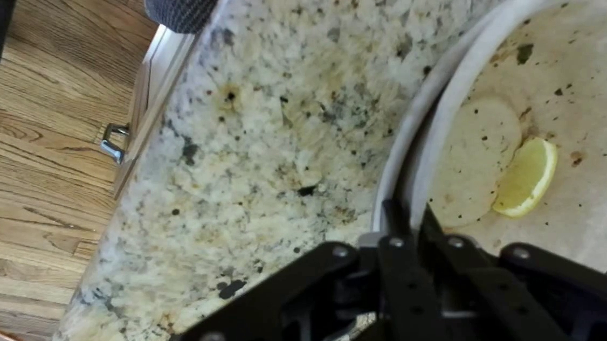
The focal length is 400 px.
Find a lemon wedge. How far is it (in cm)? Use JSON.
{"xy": [529, 173], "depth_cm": 25.8}
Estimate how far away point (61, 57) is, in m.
0.935
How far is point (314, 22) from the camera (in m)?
0.188
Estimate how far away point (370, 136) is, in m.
0.229
